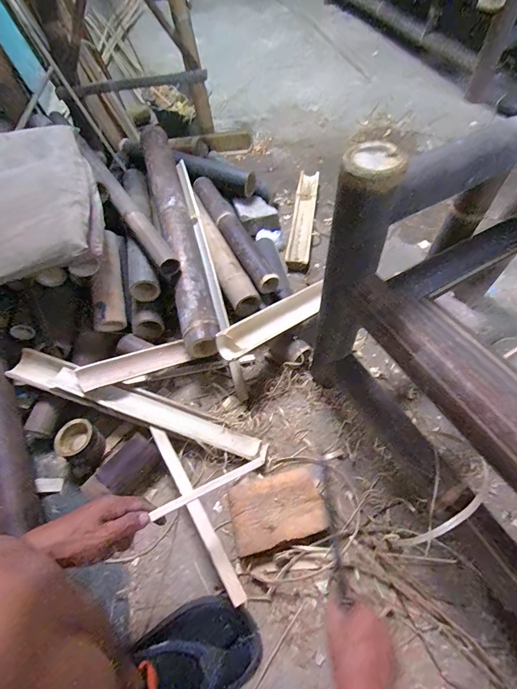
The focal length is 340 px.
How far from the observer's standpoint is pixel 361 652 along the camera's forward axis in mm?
399

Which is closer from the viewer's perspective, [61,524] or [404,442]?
[61,524]

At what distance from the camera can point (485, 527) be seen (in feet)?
1.89

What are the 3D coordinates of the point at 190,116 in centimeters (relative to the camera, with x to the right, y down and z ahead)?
(-24.8, -83.3, 124.4)

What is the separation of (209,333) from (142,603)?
49.0 centimetres

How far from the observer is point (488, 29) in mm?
1264

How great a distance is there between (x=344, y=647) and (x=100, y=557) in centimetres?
31.6

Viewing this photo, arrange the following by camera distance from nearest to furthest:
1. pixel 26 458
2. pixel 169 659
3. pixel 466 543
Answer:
pixel 169 659 → pixel 466 543 → pixel 26 458

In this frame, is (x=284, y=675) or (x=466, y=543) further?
(x=466, y=543)

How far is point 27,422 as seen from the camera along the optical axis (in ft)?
2.23

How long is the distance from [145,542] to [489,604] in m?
0.58

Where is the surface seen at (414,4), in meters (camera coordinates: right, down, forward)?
(0.747, -1.623, 1.627)

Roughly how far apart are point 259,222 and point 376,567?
0.90 m

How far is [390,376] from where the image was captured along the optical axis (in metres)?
0.79

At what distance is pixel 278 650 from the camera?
0.53 meters

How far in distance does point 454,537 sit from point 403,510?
3.35 inches

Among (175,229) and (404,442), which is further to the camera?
(175,229)

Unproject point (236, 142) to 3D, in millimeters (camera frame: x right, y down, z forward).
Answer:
(-73, -672, 1130)

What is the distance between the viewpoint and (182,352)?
784 mm

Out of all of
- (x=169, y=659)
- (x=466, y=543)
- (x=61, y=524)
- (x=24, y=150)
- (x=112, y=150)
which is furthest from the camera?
(x=112, y=150)

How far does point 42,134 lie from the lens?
780mm

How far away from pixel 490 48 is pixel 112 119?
1.45 meters

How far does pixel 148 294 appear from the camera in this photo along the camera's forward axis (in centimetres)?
81.9
